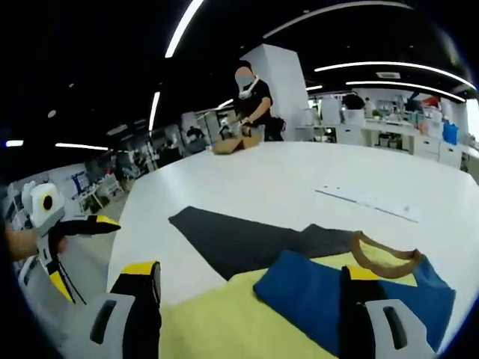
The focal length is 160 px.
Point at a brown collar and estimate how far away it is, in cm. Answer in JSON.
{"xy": [358, 235], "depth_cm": 21.0}
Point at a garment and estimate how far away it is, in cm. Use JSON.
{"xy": [253, 246], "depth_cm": 26.3}
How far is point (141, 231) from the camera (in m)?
0.395
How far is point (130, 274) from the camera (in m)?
0.065
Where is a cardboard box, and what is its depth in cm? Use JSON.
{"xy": [233, 145], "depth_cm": 114.2}
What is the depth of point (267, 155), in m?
0.855
